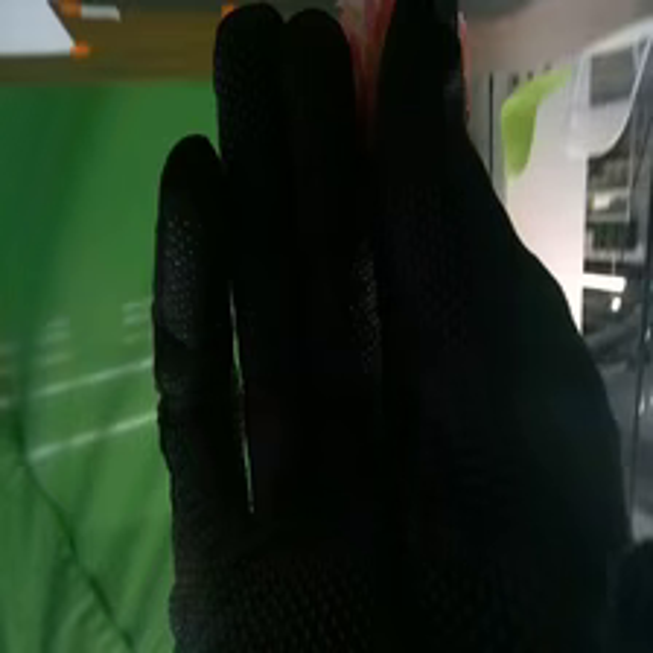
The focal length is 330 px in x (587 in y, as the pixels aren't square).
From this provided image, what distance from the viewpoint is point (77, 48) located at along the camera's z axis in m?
0.280

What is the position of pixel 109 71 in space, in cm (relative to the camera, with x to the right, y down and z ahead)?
(-21.8, -14.1, 32.4)

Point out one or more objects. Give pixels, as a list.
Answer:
- pinkish-red flower [365, 30]

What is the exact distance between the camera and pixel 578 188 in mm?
2757

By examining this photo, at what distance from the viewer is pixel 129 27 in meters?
0.269

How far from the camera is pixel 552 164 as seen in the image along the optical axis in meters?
2.751

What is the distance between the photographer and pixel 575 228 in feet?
9.249

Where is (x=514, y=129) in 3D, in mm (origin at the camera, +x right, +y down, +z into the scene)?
(1534, -909, 2712)

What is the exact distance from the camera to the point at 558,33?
0.414 metres

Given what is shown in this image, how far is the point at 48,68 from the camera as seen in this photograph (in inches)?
11.92

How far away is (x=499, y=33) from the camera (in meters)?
0.395
